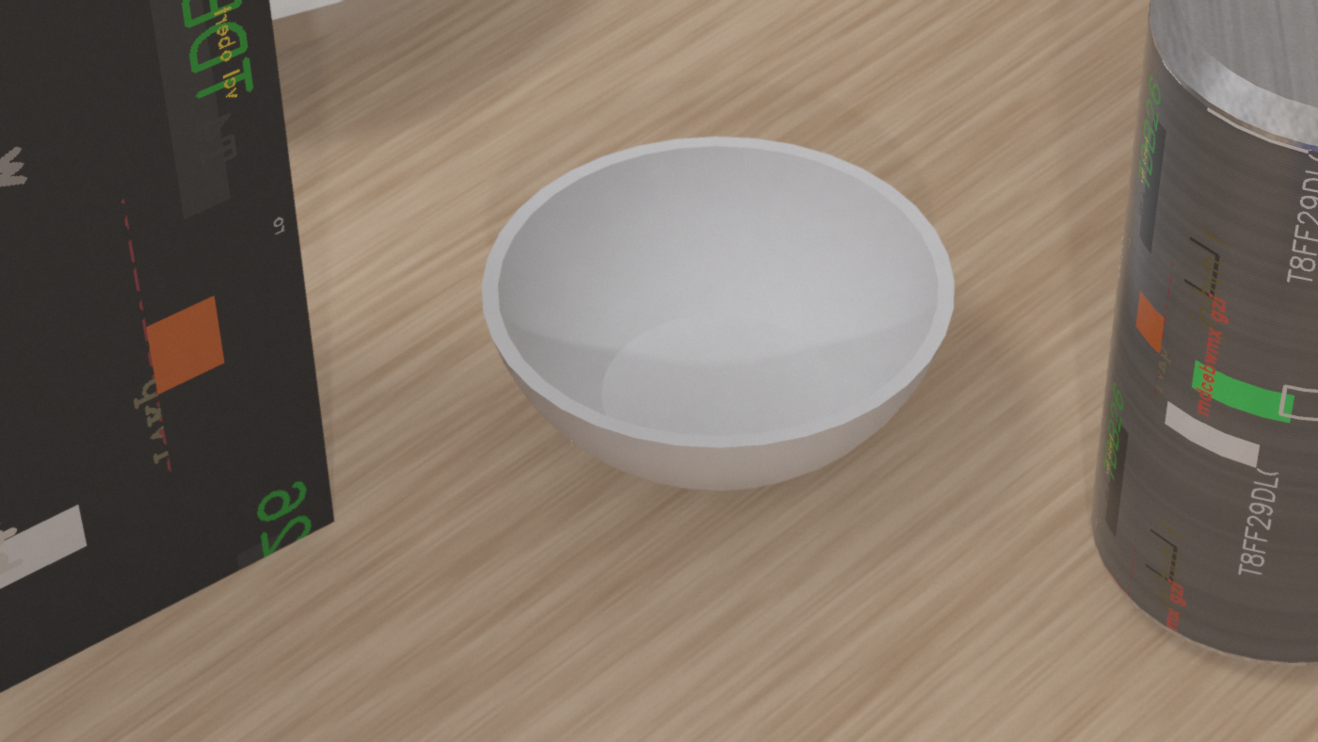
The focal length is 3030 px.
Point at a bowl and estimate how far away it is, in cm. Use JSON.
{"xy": [717, 308], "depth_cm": 60.0}
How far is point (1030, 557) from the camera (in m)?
0.555
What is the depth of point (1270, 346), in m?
0.482
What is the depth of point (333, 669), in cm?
53.8
